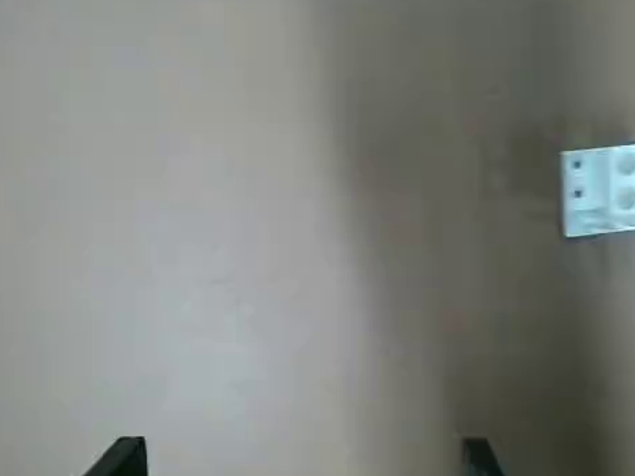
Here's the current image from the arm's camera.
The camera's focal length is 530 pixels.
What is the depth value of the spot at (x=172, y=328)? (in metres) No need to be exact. 0.61 metres
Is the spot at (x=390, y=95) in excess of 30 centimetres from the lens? yes
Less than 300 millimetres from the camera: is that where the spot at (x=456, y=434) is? no
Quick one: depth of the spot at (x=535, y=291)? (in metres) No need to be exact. 0.63 metres
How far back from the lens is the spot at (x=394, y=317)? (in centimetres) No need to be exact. 62 centimetres
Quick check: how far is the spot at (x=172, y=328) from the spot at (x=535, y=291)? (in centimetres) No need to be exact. 43 centimetres
